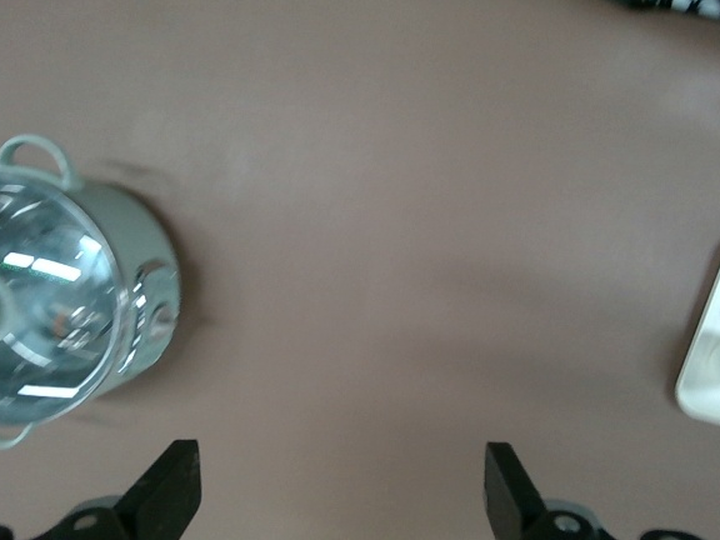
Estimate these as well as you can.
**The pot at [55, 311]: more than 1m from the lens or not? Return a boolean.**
false

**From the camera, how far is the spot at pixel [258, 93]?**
0.560m

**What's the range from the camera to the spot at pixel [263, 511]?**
0.608m

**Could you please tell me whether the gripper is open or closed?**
It is open.

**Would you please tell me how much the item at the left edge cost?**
I'm afraid the photo can't show what it cost.

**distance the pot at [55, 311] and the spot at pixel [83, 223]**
0.131m

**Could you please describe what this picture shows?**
A pale green cooker-like pot with a clear lid sits at the left of a plain brownish surface, with part of a white object at the right edge, a bit of something dark at the top right corner, and two black gripper fingers at the bottom.

